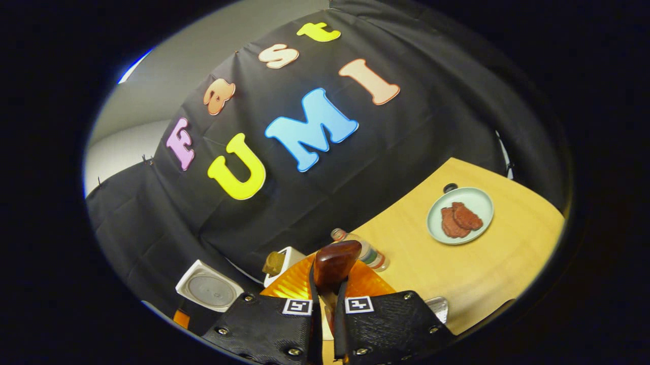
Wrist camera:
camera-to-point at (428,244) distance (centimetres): 36.0
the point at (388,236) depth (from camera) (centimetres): 50.6
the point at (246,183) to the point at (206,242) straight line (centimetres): 58.4
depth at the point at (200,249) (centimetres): 74.7
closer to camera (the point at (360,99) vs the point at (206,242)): point at (360,99)
